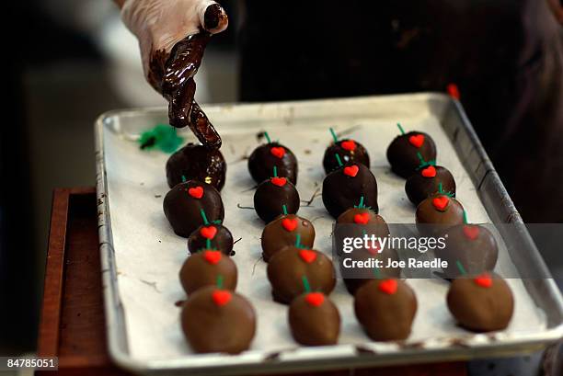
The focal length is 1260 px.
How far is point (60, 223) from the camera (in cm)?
99.3
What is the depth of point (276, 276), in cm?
89.5
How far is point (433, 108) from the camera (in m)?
1.150
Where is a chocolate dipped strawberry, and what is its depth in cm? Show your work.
Position in the image: (218, 321)
Opposite edges: (182, 310), (255, 332)
Span in the image = √((255 − 182)² + (332 − 310)²) = 76 px
Physical span ≈ 5.1 cm
Distance from the camera = focal length × physical span ÷ span in the image = 1260 × 5.1 ÷ 76 = 84.6 cm
